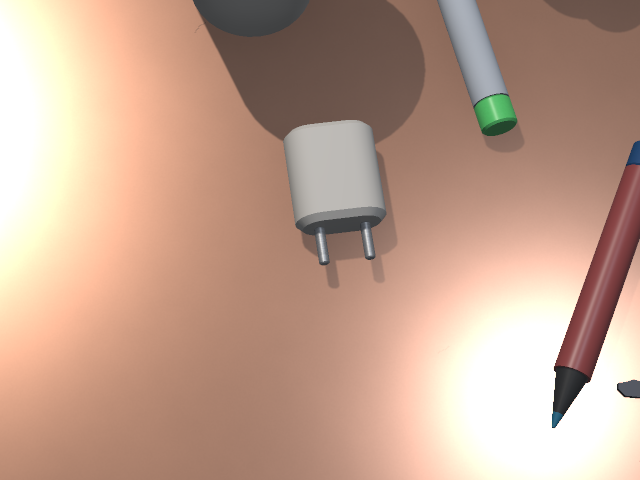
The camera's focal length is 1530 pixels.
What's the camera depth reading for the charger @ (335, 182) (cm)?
Approximately 62.3 cm.
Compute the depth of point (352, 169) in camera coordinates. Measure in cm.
Approximately 62.6 cm.
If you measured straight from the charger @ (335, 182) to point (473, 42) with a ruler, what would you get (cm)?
Approximately 9.2 cm.
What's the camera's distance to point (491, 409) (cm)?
Approximately 61.6 cm.
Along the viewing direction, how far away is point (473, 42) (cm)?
Approximately 65.6 cm.
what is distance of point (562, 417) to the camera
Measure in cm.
Approximately 60.8 cm.
